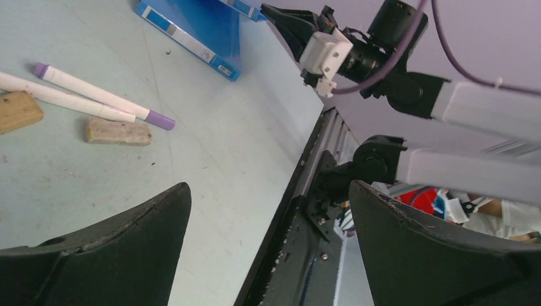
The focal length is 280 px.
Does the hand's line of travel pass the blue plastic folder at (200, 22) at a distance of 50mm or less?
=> No.
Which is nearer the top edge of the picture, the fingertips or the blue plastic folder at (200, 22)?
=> The blue plastic folder at (200, 22).
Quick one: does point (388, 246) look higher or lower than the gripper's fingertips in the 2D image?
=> Lower.
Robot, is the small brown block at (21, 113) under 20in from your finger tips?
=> Yes.
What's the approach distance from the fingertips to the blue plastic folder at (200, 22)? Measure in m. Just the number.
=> 0.326
